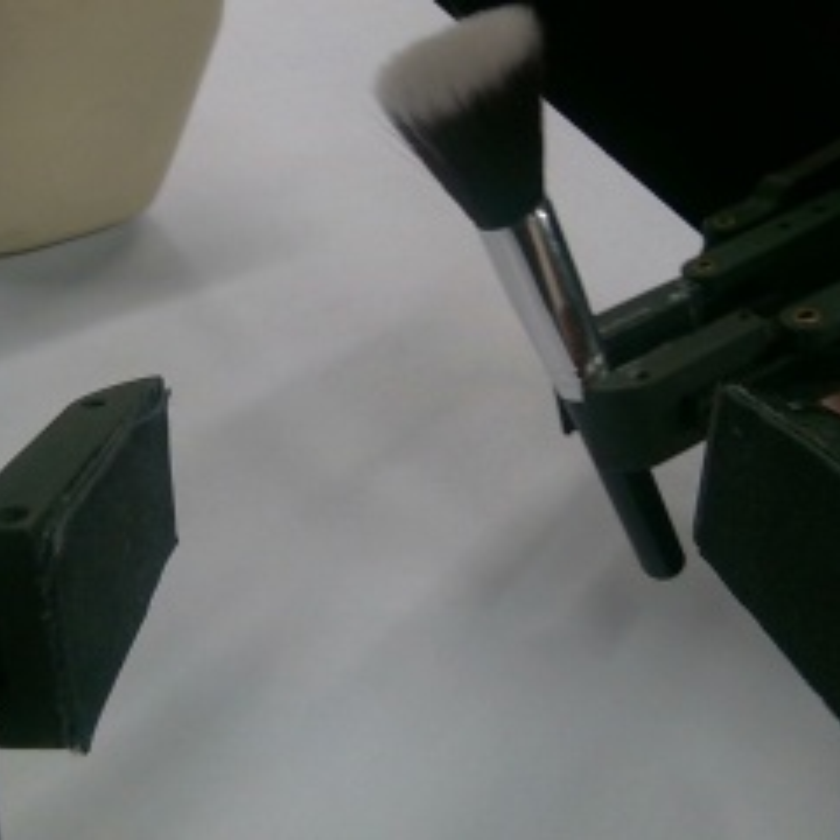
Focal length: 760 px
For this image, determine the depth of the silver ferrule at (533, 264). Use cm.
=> Its depth is about 14.4 cm.
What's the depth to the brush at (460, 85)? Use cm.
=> Somewhere near 12.5 cm.
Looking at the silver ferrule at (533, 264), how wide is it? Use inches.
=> Close to 0.5 in.
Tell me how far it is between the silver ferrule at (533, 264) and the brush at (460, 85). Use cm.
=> approx 3.6 cm
